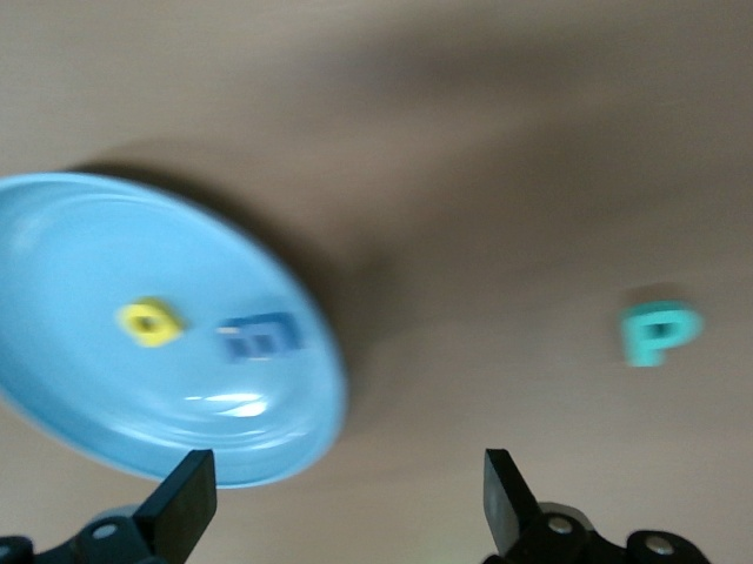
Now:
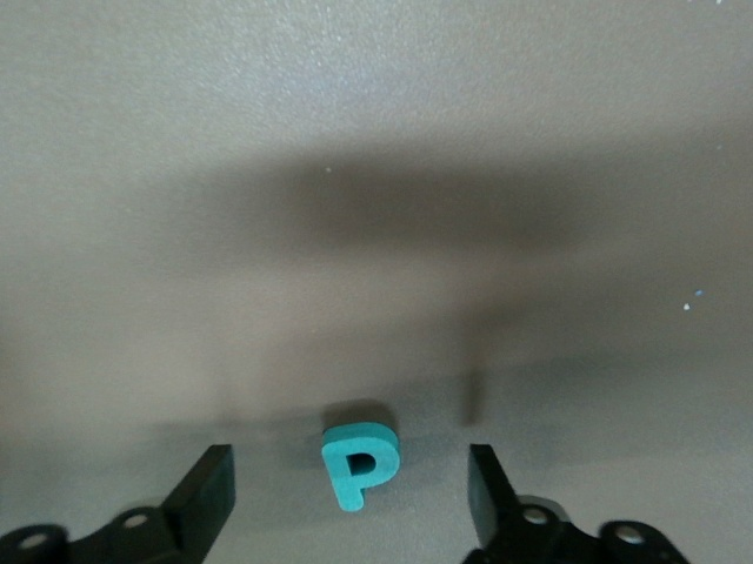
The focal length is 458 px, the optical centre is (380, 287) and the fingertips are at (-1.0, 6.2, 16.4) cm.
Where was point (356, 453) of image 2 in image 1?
[656, 323]
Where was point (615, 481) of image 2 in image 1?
out of view
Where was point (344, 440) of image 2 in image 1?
[644, 314]
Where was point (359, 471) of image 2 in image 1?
[658, 336]
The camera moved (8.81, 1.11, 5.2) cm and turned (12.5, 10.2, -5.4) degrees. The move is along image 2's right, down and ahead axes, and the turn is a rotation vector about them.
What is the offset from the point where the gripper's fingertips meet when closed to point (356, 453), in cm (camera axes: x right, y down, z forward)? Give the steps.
In image 1: (656, 323)
Lens distortion: small
Without the rotation = (656, 323) rotated by (-12.5, -10.2, 5.4) degrees = (555, 441)
Shift in x = 555 − 356 = 199 px
Pixels from centre = 555 − 380 = 175 px
Depth = (focal length × move right − pixels from centre × move ahead) / shift = (458 × 8.81 − 175 × 5.2) / 199 = (4034.98 − 910) / 199 = 3124.98 / 199 = 15.7 cm
Right of the camera = (x − centre x) × depth / focal length = (356 − 380) × 15.7 / 458 = -0.8 cm
Down from the camera = (y − centre y) × depth / focal length = (453 − 287) × 15.7 / 458 = 5.7 cm
Offset = (right, down, depth) − fingertips = (-0.8, 5.7, 15.7) − (-1.0, 6.2, 16.4) = (0.2, -0.5, -0.7) cm
Between the fingers? yes
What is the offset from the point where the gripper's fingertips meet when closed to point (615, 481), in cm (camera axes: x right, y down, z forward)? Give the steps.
In image 1: out of view, so can't triangulate
Depth by eye ≈ 16.3 cm
Right of the camera ≈ 8.5 cm
Down from the camera ≈ 7.0 cm
Offset = (right, down, depth) − fingertips = (8.5, 7.0, 16.3) − (-1.0, 6.2, 16.4) = (9.5, 0.8, -0.1) cm
Between the fingers? no
